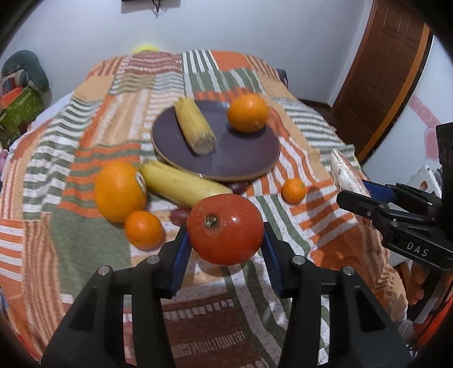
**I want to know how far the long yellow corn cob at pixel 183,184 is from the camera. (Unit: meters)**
~0.171 m

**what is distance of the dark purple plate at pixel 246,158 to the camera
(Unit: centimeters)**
~24.5 cm

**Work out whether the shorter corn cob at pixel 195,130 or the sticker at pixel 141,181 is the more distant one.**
the shorter corn cob

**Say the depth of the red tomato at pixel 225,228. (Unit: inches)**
~3.6 in

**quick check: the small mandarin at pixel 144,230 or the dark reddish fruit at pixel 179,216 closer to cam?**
the small mandarin

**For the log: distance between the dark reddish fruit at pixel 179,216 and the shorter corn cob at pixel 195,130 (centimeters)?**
~11.2 cm

